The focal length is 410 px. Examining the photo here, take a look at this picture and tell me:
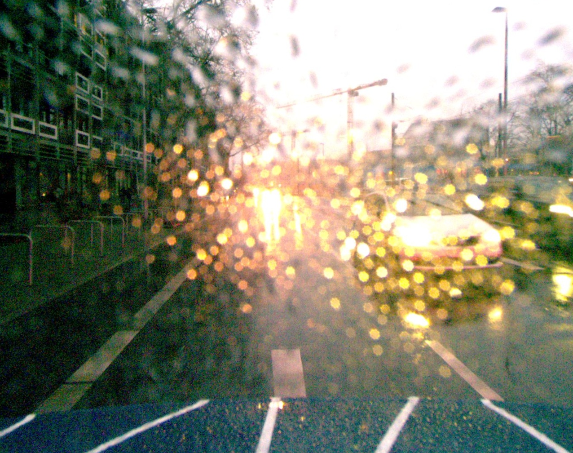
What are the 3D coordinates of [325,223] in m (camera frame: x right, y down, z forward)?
(1.75, -0.19, 18.43)

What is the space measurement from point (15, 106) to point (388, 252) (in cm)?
2345

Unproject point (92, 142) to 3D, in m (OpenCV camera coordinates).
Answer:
(-14.41, -6.24, 29.56)

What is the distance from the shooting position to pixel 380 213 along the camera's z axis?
316 inches

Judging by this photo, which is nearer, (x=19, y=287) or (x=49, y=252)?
(x=19, y=287)

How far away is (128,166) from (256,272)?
122 feet

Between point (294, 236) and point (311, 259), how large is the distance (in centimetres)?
444

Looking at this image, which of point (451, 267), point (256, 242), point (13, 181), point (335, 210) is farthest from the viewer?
point (335, 210)

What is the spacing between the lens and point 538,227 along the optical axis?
10.4 metres

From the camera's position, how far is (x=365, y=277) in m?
7.70

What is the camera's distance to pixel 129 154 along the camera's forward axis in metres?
38.3

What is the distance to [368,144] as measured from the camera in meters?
41.9

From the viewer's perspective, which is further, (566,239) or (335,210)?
(335,210)

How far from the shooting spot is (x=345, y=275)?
7.64 meters

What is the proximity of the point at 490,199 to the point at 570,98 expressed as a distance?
196 feet

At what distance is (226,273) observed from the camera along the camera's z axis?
27.4 ft

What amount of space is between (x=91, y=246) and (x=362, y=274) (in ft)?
27.8

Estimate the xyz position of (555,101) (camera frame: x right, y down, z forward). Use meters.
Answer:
(36.08, -16.76, 54.48)

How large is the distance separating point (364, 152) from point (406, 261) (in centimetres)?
3594

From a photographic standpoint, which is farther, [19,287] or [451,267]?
[19,287]

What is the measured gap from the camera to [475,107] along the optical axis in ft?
225

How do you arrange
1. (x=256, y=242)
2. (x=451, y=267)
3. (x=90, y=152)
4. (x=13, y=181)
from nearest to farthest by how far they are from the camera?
(x=451, y=267)
(x=256, y=242)
(x=13, y=181)
(x=90, y=152)

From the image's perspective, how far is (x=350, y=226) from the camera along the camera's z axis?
10305 millimetres
